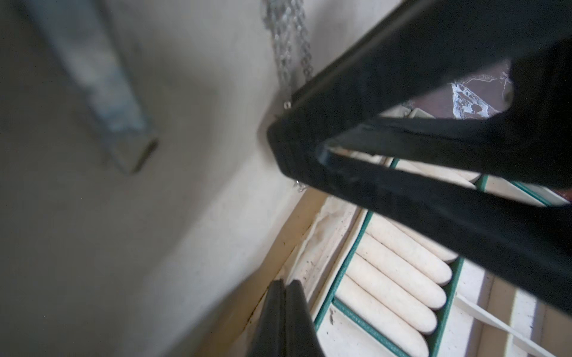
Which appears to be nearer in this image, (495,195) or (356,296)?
(495,195)

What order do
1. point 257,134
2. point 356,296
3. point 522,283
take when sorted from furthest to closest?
point 356,296 → point 257,134 → point 522,283

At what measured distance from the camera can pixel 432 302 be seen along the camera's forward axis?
130 mm

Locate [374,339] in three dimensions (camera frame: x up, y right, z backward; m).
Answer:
(-0.091, 0.054, -0.121)

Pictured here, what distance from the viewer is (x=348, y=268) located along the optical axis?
0.13 metres

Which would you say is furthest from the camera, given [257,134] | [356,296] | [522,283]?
[356,296]

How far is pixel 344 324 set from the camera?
0.12 m

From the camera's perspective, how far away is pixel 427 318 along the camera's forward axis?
125mm

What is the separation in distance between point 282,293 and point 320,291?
0.155ft

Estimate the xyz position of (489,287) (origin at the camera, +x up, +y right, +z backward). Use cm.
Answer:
(-7.6, 15.0, -14.7)

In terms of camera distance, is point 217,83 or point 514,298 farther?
point 514,298

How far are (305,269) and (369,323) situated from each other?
5.0 cm

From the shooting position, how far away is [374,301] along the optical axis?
12.6 cm

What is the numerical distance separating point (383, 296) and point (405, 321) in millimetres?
19

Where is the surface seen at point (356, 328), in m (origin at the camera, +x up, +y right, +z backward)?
(-0.087, 0.043, -0.123)

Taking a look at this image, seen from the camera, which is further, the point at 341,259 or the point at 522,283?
the point at 341,259

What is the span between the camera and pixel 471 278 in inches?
5.83

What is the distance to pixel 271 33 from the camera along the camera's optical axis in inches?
1.87

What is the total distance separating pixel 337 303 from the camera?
122 mm

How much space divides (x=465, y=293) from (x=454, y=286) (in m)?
0.02

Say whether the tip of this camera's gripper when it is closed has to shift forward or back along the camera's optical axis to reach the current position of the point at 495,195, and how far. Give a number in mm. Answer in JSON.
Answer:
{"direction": "back", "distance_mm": 50}

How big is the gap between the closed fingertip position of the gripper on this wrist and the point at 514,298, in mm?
161

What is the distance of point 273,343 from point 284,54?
0.257 ft

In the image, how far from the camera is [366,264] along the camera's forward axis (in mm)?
133

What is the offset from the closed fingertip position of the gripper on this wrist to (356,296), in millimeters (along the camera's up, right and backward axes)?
(-19, 44, -30)

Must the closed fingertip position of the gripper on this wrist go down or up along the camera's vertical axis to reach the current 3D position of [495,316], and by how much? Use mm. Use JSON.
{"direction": "down", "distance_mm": 36}

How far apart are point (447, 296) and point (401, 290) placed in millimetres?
32
